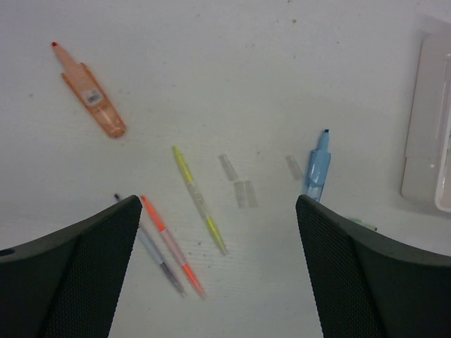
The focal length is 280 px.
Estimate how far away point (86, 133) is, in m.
0.293
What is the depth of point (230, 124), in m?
0.338
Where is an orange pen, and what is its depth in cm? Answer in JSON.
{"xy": [169, 243], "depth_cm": 31.4}
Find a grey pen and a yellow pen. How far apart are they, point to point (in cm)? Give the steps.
Grey pen: pixel (156, 254), depth: about 30.9 cm
Yellow pen: pixel (199, 199), depth: about 32.4 cm
Difference in the image plane: about 7.7 cm
Depth difference = 32.4 - 30.9 = 1.5 cm
Total distance = sqrt(difference in the image plane^2 + depth difference^2) = sqrt(7.7^2 + 1.5^2) = 7.8 cm
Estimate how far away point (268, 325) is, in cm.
35.4
